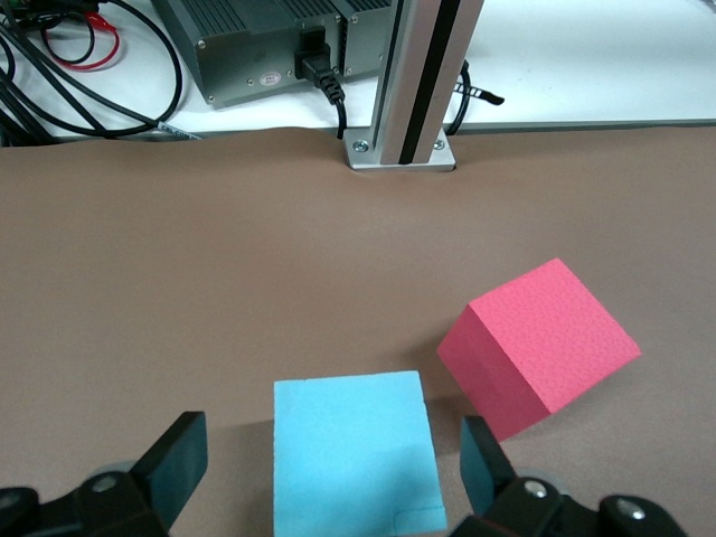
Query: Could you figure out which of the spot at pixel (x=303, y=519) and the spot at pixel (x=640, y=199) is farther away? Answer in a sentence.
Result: Depth comparison of the spot at pixel (x=303, y=519) and the spot at pixel (x=640, y=199): the farther is the spot at pixel (x=640, y=199).
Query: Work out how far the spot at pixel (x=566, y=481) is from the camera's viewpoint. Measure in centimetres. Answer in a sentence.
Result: The camera sees the spot at pixel (x=566, y=481) at a depth of 22.3 cm.
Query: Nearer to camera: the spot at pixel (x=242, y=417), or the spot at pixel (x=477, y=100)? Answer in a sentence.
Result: Checking the spot at pixel (x=242, y=417) against the spot at pixel (x=477, y=100), the one with less depth is the spot at pixel (x=242, y=417).
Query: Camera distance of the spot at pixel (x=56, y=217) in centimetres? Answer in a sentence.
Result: The spot at pixel (x=56, y=217) is at a depth of 27.0 cm.
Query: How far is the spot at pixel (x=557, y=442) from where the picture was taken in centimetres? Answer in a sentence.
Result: The camera's distance to the spot at pixel (x=557, y=442) comes out to 23.3 cm.
